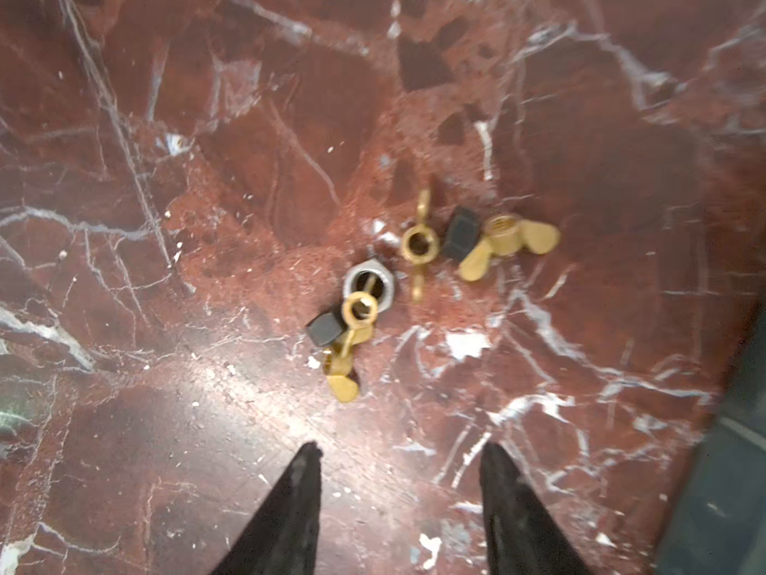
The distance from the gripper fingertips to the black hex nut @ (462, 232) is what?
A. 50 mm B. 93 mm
B
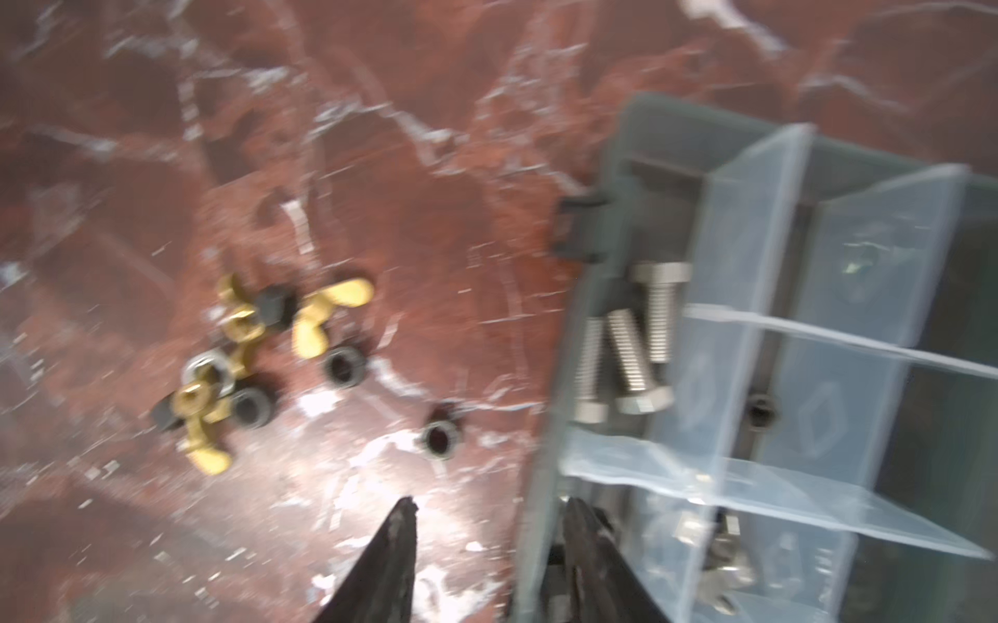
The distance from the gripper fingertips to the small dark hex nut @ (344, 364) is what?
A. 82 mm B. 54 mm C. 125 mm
C
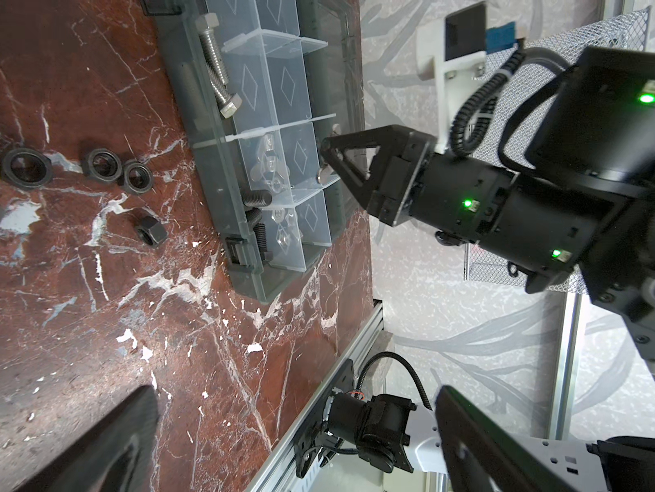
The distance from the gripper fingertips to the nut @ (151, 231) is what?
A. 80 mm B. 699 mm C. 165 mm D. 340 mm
C
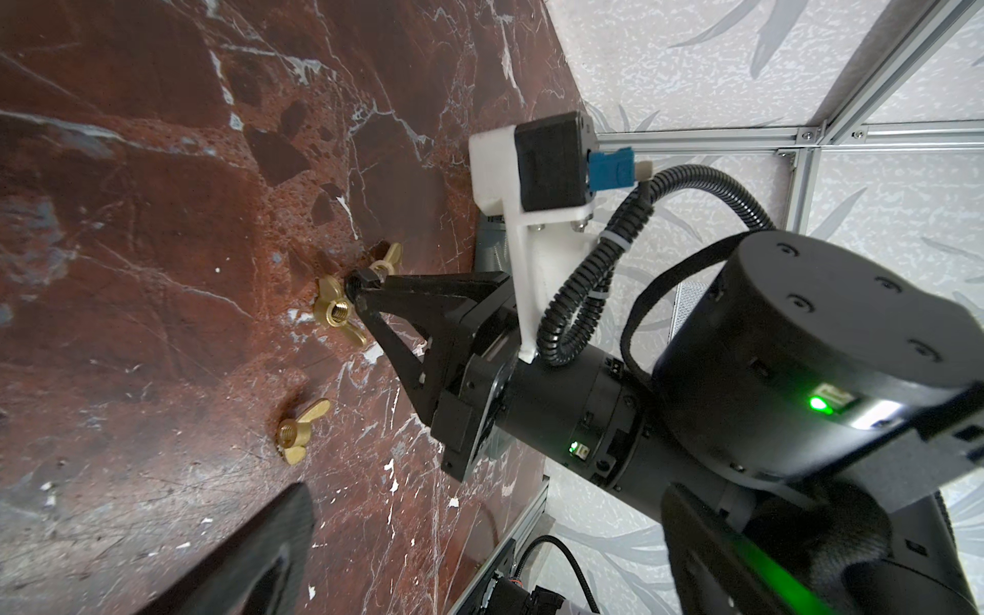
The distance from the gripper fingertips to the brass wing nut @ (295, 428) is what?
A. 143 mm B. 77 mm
A
